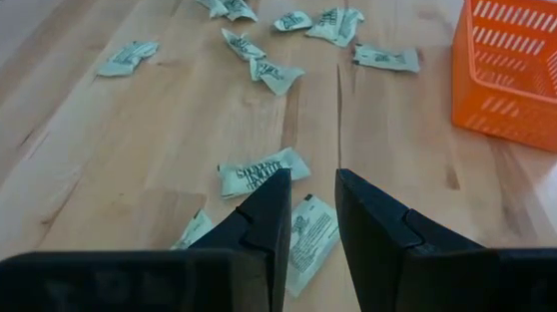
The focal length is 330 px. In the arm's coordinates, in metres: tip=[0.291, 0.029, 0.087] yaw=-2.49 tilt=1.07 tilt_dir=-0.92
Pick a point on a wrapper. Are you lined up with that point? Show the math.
Wrapper: at (311, 237)
Spot straight below the gripper: (306, 278)
Error right in the image: about 0.004 m
Error up in the image: about 0.023 m
Image right, in the arm's axes = (cos(yaw), sin(yaw)) = (cos(-2.49), sin(-2.49)) = (-0.795, -0.606)
Image up, in the arm's axes = (-sin(yaw), cos(yaw)) = (0.606, -0.795)
Move = error right * image right + error up * image up = 0.004 * (-0.795, -0.606) + 0.023 * (0.606, -0.795) = (0.011, -0.021) m
New position = tip + move = (0.291, 0.029) + (0.011, -0.021) = (0.302, 0.008) m
Length of the move = sqrt(0.011^2 + (-0.021)^2) = 0.024 m
Lined up (within 0.02 m)? 0.024 >= 0.02, so no
